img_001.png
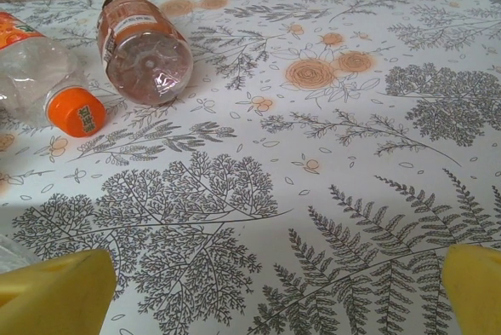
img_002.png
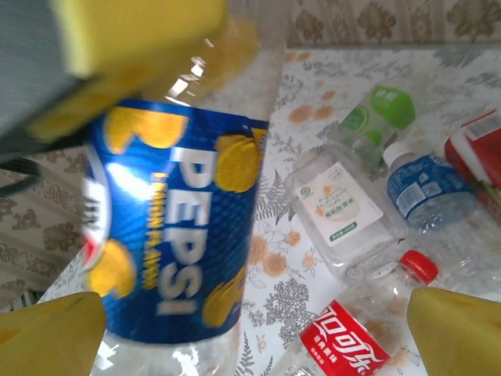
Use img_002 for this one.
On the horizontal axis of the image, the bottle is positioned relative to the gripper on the right.
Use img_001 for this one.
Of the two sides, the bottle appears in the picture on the left.
